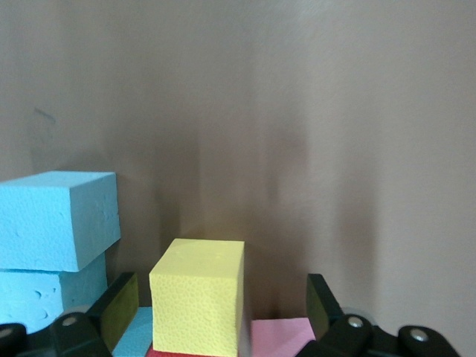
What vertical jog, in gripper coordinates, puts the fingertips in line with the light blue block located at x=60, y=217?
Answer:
1.4 in up.
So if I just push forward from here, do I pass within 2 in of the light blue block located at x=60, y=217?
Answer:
Nope.
